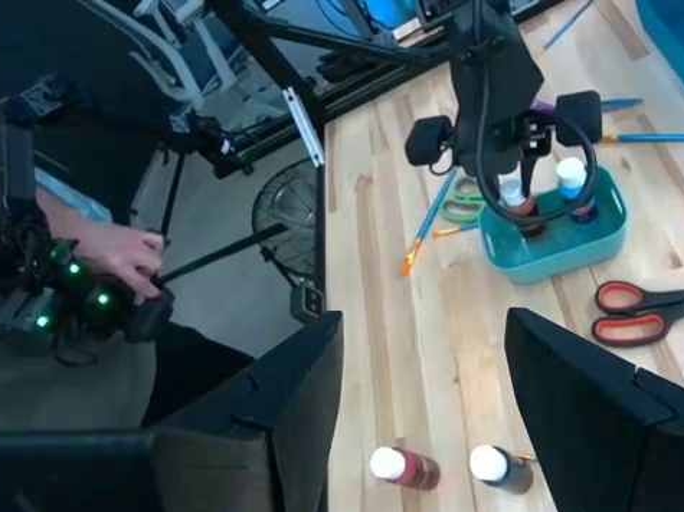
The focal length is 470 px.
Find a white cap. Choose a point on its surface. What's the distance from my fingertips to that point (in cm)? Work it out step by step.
Where the fingertips would meet: pixel (434, 333), depth ≈ 10.9 cm
White cap: pixel (486, 459), depth ≈ 39.4 cm
Ahead = object depth - fingertip depth = 39.4 - 10.9 = 28.5 cm
Right of the fingertips ≈ 7.1 cm
Down from the fingertips ≈ 15.6 cm
Straight-line distance = √(ahead² + right² + down²) = √(28.5² + 7.1² + 15.6²) = 33.3 cm
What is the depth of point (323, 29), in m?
0.804
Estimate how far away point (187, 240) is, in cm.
258.0
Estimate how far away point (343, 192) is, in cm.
81.1
